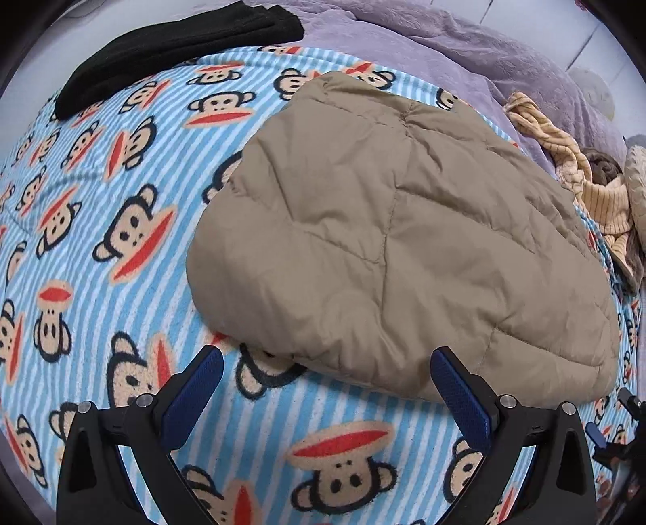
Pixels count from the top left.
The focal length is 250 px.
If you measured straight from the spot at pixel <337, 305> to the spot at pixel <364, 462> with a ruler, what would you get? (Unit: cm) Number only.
12.0
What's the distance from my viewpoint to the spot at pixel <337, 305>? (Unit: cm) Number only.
12.0
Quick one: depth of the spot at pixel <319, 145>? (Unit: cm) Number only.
15.1
